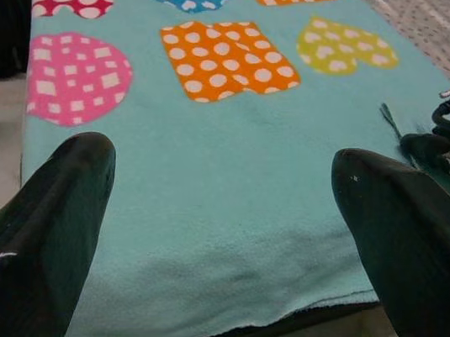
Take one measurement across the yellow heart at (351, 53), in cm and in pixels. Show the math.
Physical size ~ 12.3 cm
Opposite edges: (298, 38), (395, 66)
Size in the image = sqrt((395 - 298)**2 + (66 - 38)**2) = 101 px
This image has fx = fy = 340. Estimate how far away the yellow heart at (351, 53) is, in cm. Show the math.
Depth = focal length * physical size / size in the image = 340 * 12.3 / 101 = 41.4 cm
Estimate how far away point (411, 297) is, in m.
0.066
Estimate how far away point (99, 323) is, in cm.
24.4
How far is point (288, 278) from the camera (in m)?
0.265
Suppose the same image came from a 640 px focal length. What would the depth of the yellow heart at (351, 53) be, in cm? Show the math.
Depth = focal length * physical size / size in the image = 640 * 12.3 / 101 = 77.9 cm
